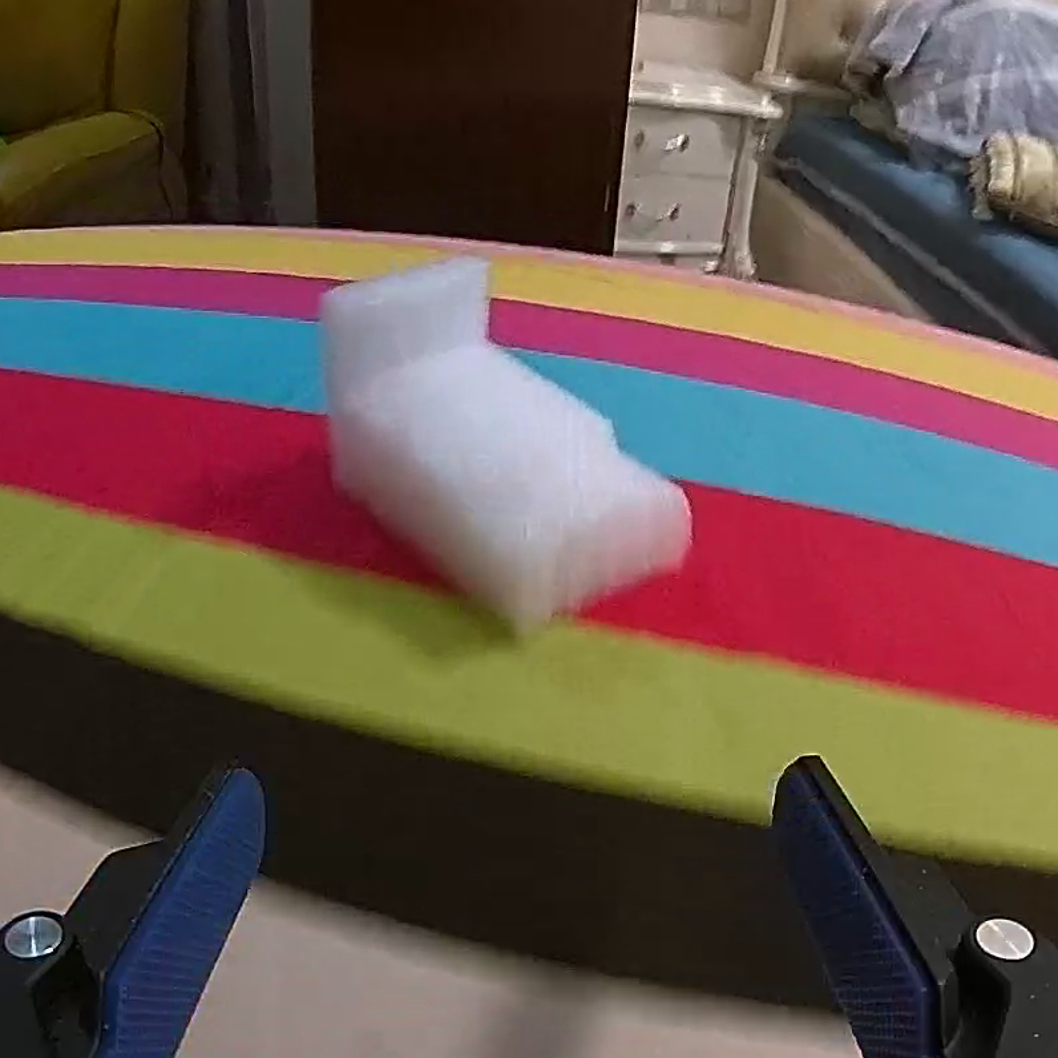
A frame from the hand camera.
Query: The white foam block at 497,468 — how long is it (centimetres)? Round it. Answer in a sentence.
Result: A ruler laid along the white foam block at 497,468 would read about 10 cm.
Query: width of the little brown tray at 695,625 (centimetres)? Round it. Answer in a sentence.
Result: I'd need a view that shows the little brown tray, and this one doesn't.
